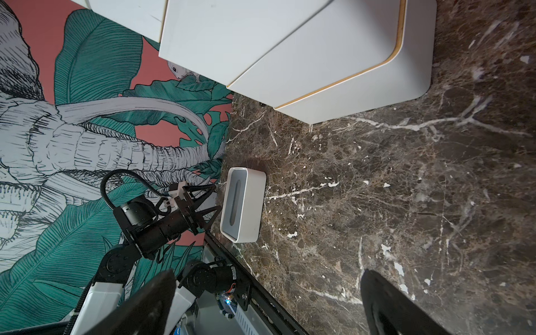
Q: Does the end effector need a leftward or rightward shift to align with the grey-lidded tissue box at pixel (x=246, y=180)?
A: Looks like left.
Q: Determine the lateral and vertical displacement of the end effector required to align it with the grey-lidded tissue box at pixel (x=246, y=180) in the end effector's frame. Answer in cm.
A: Go 5.0 cm to the left and 14.0 cm down.
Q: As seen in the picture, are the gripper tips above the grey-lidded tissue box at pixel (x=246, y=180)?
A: No.
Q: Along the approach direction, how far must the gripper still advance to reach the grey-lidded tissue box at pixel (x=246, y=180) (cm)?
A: Roughly 35.0 cm ahead of the tips.
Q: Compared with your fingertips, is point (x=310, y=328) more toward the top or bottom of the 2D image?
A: Point (x=310, y=328) is nearer the bottom of the 2D image than the fingertips.
